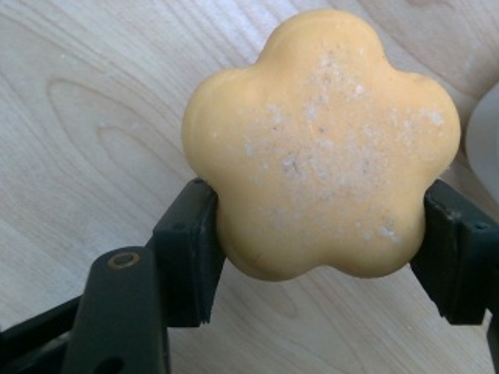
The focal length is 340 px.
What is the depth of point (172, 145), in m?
0.125
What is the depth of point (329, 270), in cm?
14.1
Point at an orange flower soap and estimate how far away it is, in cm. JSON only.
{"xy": [322, 141], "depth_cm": 7.0}
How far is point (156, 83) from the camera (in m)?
0.121
